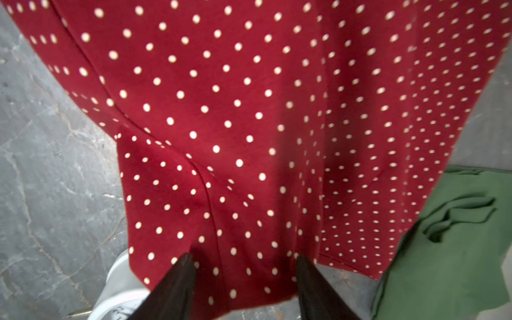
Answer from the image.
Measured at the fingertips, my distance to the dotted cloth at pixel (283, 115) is 7.4 centimeters.
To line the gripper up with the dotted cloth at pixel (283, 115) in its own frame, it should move 1.8 centimeters right and 6.7 centimeters up.
